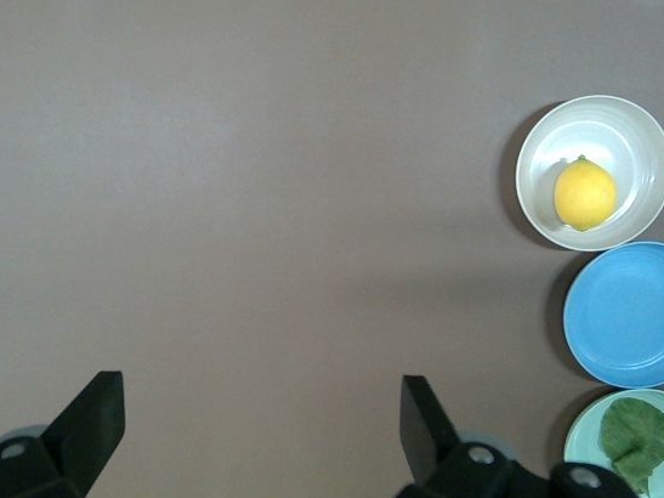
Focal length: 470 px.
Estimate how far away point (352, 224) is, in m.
0.628
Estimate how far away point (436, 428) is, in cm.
11.7
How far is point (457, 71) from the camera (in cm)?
60.7
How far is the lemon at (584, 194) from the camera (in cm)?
56.4
